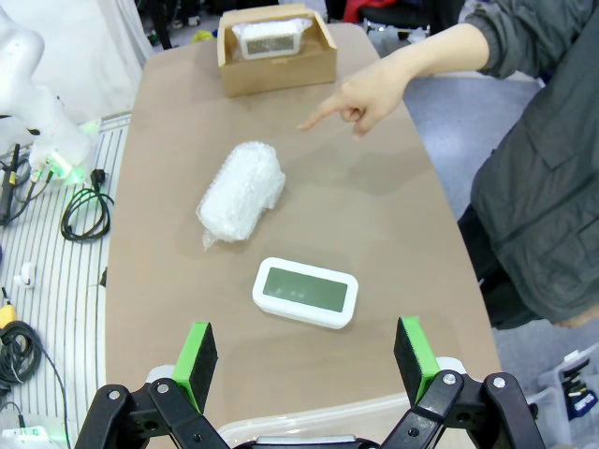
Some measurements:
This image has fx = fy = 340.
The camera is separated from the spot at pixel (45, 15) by 1099 millimeters.
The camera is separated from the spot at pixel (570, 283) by 446 millimeters.
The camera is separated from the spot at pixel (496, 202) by 579 millimeters.
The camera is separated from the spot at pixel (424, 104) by 1935 millimeters.
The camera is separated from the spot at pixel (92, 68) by 1514 millimeters.
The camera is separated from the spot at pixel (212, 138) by 637 millimeters.
